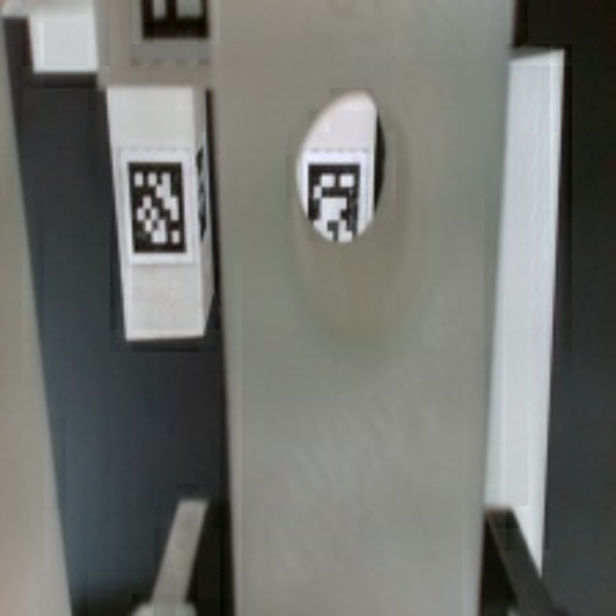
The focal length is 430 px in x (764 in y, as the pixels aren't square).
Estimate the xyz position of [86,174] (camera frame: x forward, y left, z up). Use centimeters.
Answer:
(19.5, 10.1, 3.2)

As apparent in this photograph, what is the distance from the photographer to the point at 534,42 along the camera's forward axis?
0.186m

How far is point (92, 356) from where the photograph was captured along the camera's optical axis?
21.2cm

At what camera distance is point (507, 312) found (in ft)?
0.576

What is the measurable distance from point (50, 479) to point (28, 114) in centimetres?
9.5

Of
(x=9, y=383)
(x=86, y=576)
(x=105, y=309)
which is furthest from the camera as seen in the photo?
(x=86, y=576)

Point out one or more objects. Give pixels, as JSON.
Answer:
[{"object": "white chair panel", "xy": [358, 386]}]

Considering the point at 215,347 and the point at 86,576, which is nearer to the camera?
the point at 215,347

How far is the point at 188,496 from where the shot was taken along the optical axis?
0.227m

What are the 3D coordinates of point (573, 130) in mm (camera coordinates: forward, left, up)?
(193, -115, 43)

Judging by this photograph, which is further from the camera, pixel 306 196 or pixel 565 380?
pixel 565 380

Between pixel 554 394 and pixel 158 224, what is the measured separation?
0.193 m

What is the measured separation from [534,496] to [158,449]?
7.12 inches

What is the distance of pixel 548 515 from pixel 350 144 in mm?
160

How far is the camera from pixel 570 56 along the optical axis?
187 millimetres

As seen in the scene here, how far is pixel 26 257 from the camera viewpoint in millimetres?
183

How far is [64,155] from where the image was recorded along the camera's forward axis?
19.3 cm

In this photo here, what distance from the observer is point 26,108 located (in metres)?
0.189
